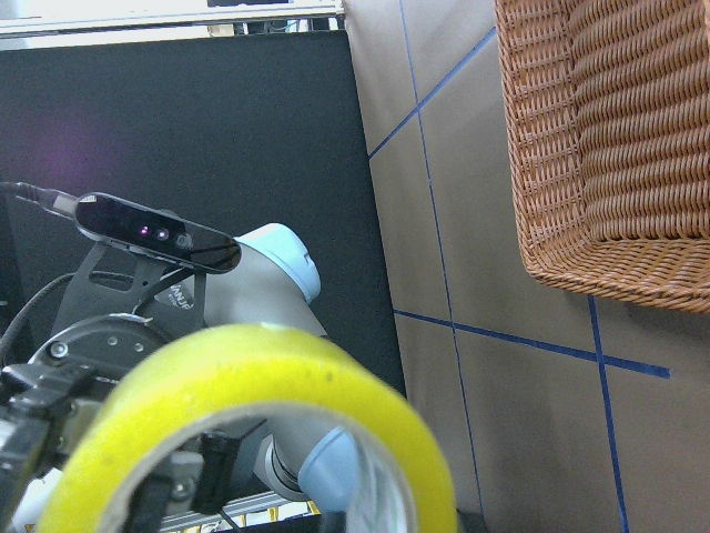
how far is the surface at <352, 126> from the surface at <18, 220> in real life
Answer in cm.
About 82.7 cm.
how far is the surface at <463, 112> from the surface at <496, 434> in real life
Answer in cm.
About 51.0 cm.
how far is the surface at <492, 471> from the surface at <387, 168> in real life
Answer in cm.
About 66.9 cm.
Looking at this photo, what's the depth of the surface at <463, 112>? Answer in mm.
About 763 mm.
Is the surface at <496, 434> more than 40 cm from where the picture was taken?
Yes.
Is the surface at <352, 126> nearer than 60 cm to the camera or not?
No.
